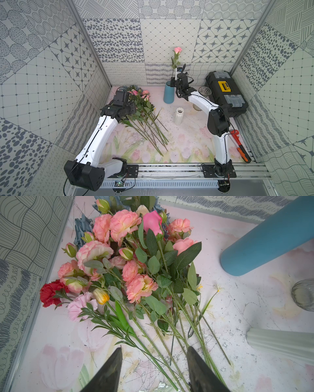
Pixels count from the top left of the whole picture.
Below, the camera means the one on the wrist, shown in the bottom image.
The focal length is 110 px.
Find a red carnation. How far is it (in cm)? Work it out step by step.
Location: (49, 294)
Endpoints: (50, 283), (58, 304)
Size in pixels = sqrt((58 - 50)^2 + (304 - 283)^2) = 22 px
Physical size ≈ 5.3 cm
Depth = focal length * physical size / size in pixels = 110 * 5.3 / 22 = 26.5 cm
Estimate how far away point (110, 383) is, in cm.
7.2
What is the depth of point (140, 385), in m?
0.28
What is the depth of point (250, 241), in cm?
27.5
